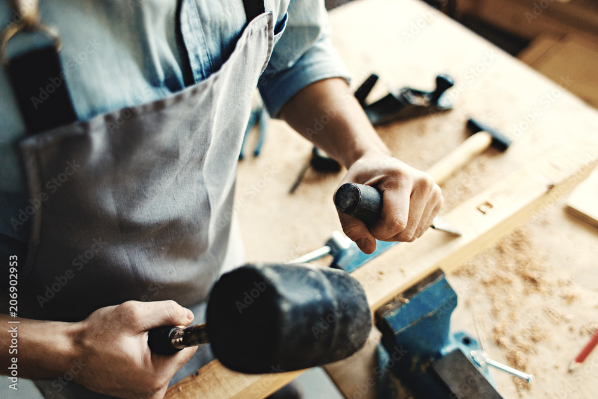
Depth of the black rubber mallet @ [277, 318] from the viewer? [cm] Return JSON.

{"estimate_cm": 33.9}

